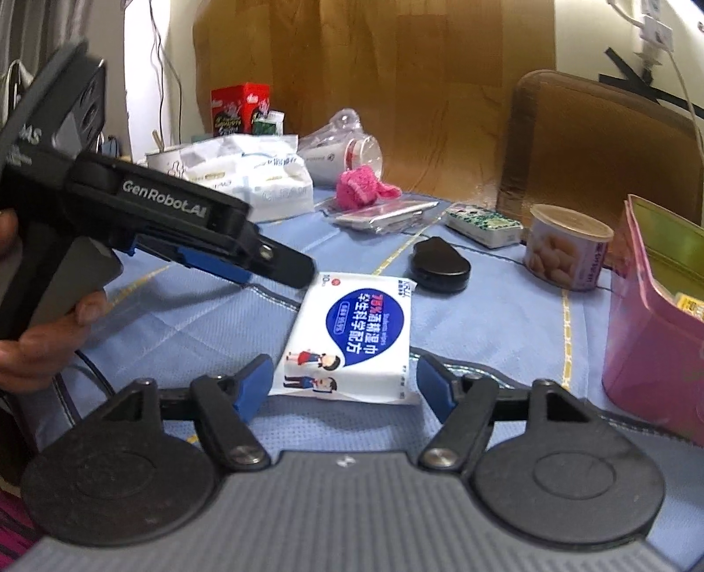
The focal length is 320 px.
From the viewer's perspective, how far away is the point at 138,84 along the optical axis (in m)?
0.64

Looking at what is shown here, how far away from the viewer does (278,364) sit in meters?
0.17

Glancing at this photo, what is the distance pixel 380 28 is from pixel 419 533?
64.5 centimetres

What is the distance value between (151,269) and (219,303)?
4.27 inches

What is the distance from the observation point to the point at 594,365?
16.6 centimetres

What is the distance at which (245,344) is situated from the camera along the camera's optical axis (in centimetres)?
20.2

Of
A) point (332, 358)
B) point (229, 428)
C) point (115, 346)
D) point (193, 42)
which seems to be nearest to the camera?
point (229, 428)

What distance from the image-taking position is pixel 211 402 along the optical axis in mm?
79

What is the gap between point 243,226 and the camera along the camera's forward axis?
11.7 cm

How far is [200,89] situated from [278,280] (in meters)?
0.78

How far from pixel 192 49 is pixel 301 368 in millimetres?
892

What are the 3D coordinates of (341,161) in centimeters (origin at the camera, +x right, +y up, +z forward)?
(0.0, 19.4, 49.9)

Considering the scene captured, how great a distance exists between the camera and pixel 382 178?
23.16 inches

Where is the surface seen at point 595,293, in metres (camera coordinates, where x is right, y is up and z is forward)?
(0.235, -0.009, 0.239)

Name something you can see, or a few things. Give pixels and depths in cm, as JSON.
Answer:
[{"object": "blue cloth", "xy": [484, 335], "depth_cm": 20.3}]

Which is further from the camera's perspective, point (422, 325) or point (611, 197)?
point (611, 197)

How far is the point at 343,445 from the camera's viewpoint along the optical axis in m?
0.14

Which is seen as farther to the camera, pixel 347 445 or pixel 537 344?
pixel 537 344
